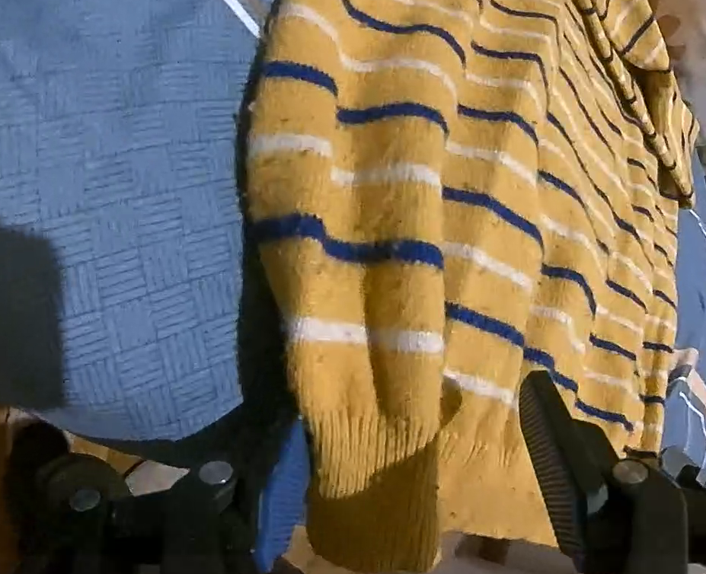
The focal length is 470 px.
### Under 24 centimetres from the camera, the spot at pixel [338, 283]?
yes

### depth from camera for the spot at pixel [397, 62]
roughly 13.2 centimetres

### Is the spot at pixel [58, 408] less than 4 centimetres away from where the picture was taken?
no

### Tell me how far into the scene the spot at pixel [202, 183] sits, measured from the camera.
roughly 11.1 centimetres

